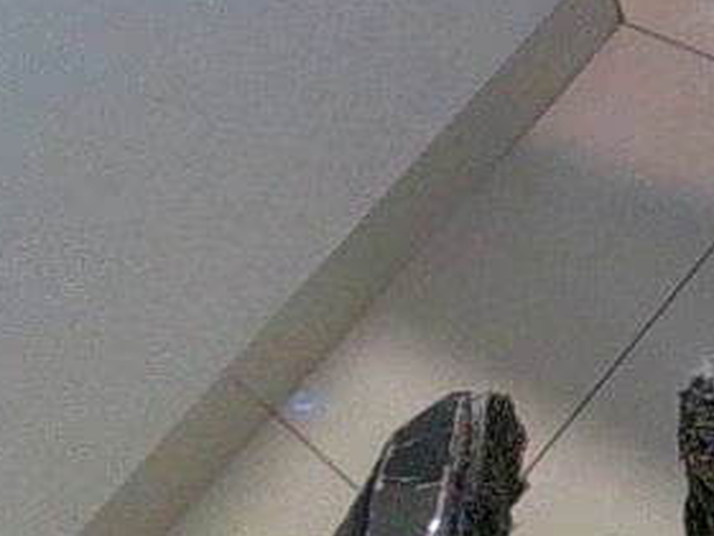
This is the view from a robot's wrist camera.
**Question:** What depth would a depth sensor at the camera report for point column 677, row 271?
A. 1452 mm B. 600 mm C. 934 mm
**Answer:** C

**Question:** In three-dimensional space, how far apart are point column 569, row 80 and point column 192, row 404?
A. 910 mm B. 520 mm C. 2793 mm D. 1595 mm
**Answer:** B

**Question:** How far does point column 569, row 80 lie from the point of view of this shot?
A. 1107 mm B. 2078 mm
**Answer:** A

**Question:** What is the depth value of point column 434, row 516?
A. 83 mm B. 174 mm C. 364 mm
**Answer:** A

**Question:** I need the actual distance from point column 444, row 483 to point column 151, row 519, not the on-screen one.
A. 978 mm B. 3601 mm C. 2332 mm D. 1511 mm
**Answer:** A

